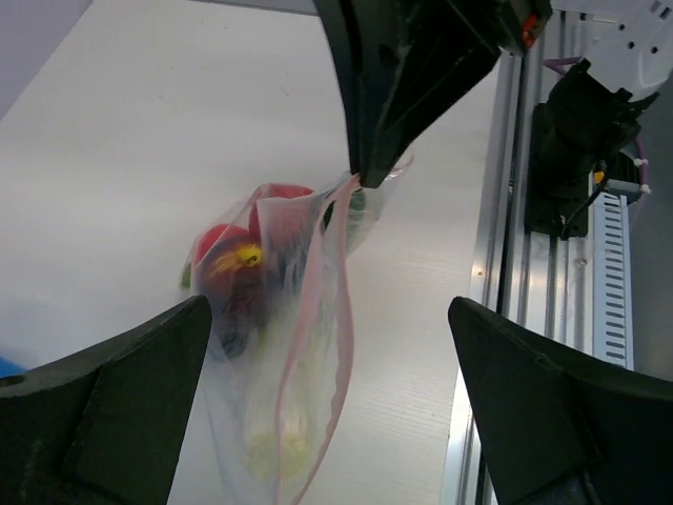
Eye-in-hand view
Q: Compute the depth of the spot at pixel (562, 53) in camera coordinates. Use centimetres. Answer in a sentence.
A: The distance from the camera to the spot at pixel (562, 53) is 60.8 centimetres.
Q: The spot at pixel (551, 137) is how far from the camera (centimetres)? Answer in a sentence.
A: By my estimate, the spot at pixel (551, 137) is 47.4 centimetres from the camera.
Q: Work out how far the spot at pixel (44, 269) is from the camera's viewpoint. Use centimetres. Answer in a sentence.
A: The camera is separated from the spot at pixel (44, 269) by 49.5 centimetres.
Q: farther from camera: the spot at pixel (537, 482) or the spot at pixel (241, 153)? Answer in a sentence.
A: Of the spot at pixel (537, 482) and the spot at pixel (241, 153), the one farther from the camera is the spot at pixel (241, 153).
